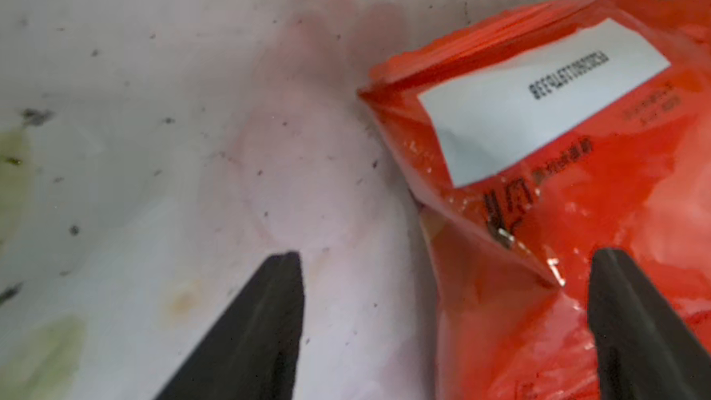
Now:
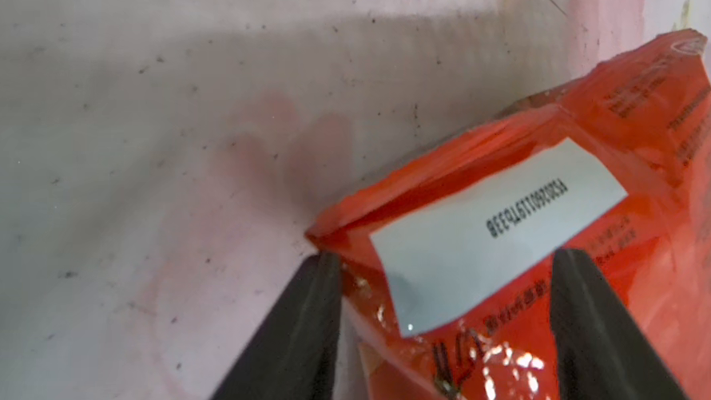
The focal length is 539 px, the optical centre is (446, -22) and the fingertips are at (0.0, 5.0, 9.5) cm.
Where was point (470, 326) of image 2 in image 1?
[518, 176]
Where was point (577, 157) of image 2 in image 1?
[618, 34]
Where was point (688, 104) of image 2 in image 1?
out of view
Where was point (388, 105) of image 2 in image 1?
[439, 0]
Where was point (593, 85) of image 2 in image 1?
out of view
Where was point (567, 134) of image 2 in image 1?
[608, 15]
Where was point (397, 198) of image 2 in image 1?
[442, 62]
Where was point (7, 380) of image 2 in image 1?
[127, 204]
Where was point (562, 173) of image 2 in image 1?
[602, 46]
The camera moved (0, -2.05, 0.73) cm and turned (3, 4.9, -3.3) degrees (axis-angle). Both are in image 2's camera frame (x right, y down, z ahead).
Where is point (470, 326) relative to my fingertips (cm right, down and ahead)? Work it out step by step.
In image 1: (518, 176)
Lens distortion: small
With the camera's turn undone = (518, 176) rotated by (-3, -4.9, 3.3) degrees = (460, 210)
Parallax in y = 210 - 326 = -116 px
Pixels from centre = 210 - (-22) = 232 px
Depth = (focal length · move down - pixels from centre · move ahead) / parallax = (539 · (-2.05) - 232 · 0.73) / (-116) = (-1104.95 - 169.36) / (-116) = -1274.31 / (-116) = 11.0 cm
Right of the camera ≈ 0.5 cm
Down from the camera ≈ 6.7 cm
Offset = (right, down, depth) - fingertips = (0.5, 6.7, 11.0) - (0.0, 5.0, 9.5) = (0.5, 1.7, 1.5) cm
Between the fingers? no
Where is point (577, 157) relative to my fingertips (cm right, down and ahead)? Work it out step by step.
In image 1: (618, 34)
Lens distortion: small, but non-square pixels can throw off triangulation
Estimated depth ≈ 13.7 cm
Right of the camera ≈ 3.3 cm
Down from the camera ≈ 4.3 cm
Offset = (right, down, depth) - fingertips = (3.3, 4.3, 13.7) - (0.0, 5.0, 9.5) = (3.3, -0.7, 4.2) cm
Between the fingers? no
